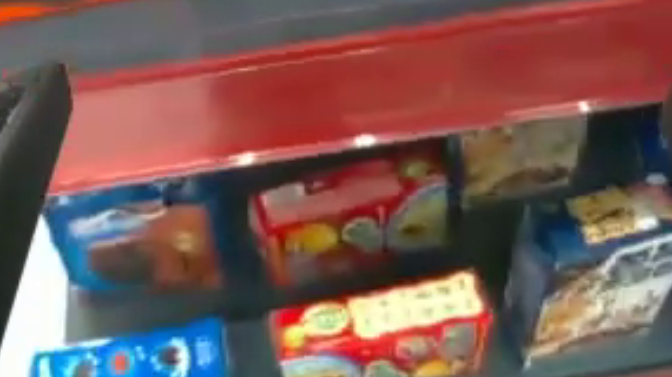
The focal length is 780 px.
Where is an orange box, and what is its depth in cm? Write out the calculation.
Location: (369, 342)
Edges: (279, 361), (489, 317)
Apparent size = √((489 − 279)² + (361 − 317)²) = 215 px
Physical size ≈ 14.4 cm
Depth = focal length × physical size / apparent size = 780 × 14.4 / 215 = 52.2 cm
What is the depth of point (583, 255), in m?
0.469
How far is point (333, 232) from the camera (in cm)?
59.8
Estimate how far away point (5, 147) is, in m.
0.104
